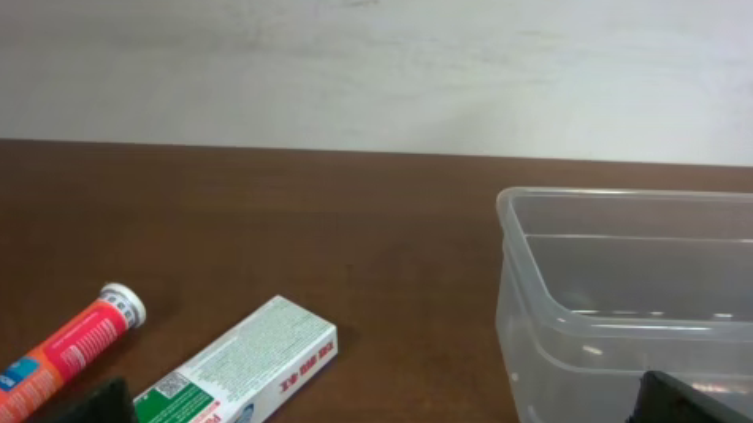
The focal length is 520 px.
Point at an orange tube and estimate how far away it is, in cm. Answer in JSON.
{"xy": [5, 401], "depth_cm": 26.9}
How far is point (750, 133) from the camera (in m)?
0.616
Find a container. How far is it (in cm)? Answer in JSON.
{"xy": [707, 285], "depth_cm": 36.3}
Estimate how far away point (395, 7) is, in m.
0.554
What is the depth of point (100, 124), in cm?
62.8
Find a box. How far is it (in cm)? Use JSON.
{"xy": [206, 404], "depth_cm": 26.7}
